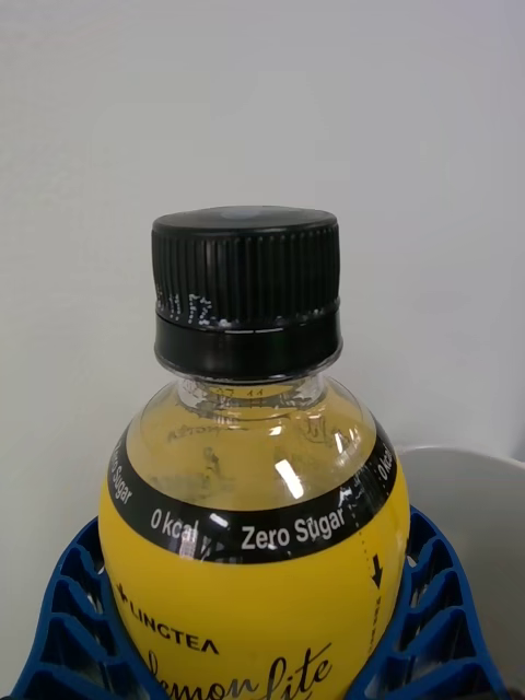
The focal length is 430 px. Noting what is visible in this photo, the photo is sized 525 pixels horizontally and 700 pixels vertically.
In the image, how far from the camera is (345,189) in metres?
0.277

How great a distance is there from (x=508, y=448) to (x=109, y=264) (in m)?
0.494

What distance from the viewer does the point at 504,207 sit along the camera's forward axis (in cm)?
37.0

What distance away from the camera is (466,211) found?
1.153ft

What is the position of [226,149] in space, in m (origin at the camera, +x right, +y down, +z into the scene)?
(-0.018, -0.105, 0.222)

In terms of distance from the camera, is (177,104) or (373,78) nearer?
(177,104)

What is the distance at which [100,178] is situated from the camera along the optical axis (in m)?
0.189

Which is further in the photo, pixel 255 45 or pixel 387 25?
pixel 387 25

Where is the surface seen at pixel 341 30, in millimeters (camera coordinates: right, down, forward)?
(46, -184, 243)

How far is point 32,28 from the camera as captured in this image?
0.541ft

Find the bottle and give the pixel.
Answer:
(251, 524)

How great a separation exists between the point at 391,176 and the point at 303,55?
10.0 cm

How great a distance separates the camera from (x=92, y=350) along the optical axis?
0.203 m

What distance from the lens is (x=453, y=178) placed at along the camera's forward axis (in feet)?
1.086

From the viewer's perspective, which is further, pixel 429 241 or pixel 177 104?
pixel 429 241

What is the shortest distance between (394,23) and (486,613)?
47.3 cm

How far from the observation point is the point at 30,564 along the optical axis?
0.679ft

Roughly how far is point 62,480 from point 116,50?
197 mm
